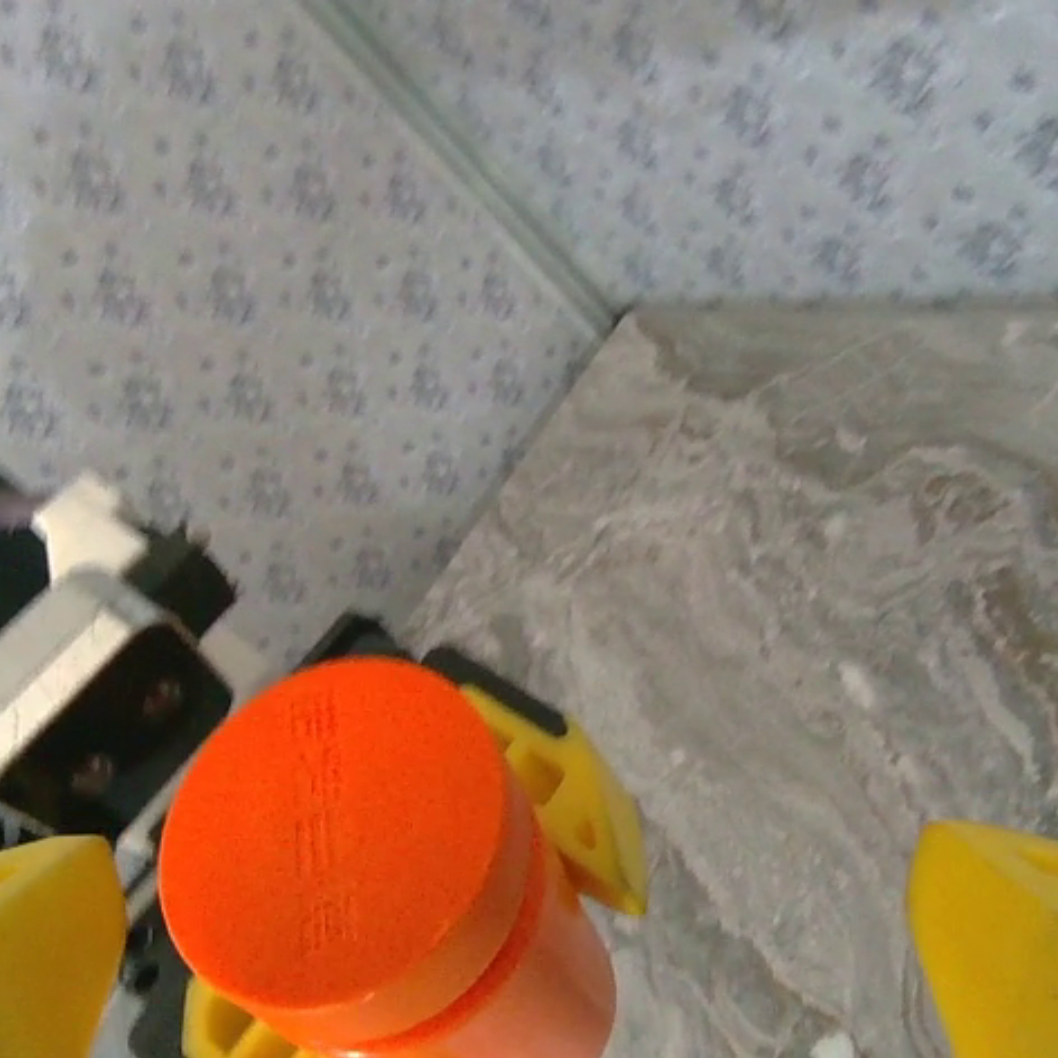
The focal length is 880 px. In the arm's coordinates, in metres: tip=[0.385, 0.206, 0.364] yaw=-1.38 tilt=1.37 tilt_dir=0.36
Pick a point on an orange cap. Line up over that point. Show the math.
Orange cap: at (350, 830)
Going straight down, the gripper lands: below the picture
Offset right in the picture ≈ -0.021 m
Offset up in the picture ≈ 0.010 m
Picture right, in the arm's axes = (cos(yaw), sin(yaw)) = (cos(-1.38), sin(-1.38)) = (0.190, -0.982)
Picture up, in the arm's axes = (-sin(yaw), cos(yaw)) = (0.982, 0.190)
Move = offset right × picture right + offset up × picture up = -0.021 × (0.190, -0.982) + 0.010 × (0.982, 0.190) = (0.006, 0.023) m
New position = tip + move = (0.385, 0.206) + (0.006, 0.023) = (0.391, 0.229) m
Distance to move = √(0.006² + 0.023²) = 0.024 m
Lined up to begin with (within 0.02 m)? 0.024 ≥ 0.02, so no
